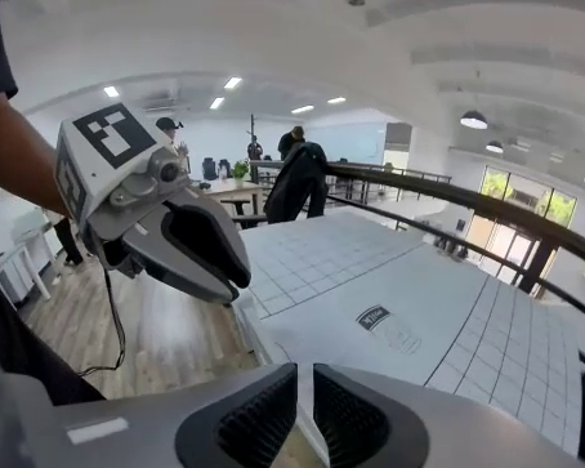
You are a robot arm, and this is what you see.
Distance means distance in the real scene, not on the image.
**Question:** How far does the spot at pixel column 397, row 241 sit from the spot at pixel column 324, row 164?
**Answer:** The distance is about 75.3 centimeters.

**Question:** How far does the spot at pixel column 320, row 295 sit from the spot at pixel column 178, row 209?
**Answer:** The distance is about 36.0 centimeters.

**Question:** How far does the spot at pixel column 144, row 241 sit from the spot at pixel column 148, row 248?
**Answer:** The distance is about 0.6 centimeters.

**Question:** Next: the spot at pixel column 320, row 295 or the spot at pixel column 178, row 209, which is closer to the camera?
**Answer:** the spot at pixel column 178, row 209

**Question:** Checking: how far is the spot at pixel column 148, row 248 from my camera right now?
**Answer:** About 12.7 centimeters.

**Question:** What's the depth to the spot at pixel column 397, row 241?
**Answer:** Roughly 74.3 centimeters from the viewpoint.

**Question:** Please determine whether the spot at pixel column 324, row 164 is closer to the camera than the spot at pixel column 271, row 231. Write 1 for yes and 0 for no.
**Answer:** 0

